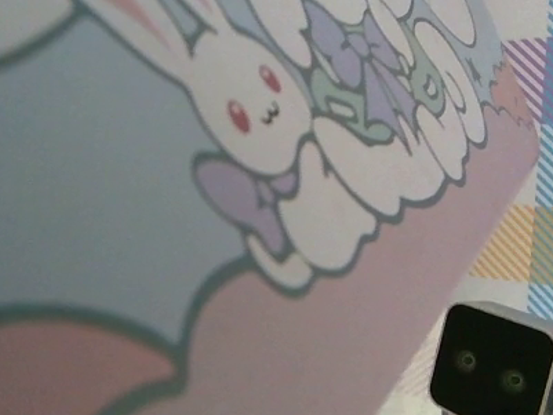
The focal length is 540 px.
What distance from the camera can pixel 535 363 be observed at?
0.609ft

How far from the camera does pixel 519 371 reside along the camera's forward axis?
0.618 ft

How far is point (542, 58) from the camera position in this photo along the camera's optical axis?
0.578 m

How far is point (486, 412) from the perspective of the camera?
0.192 meters

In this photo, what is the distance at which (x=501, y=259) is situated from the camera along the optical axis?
63.0 cm

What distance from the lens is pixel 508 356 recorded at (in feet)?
0.628

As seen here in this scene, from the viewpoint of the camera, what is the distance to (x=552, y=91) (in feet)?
1.897

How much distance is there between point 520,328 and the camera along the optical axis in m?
0.190

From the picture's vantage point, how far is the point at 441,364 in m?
0.204

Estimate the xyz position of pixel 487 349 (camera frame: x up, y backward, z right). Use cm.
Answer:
(-5.1, -19.6, 7.6)
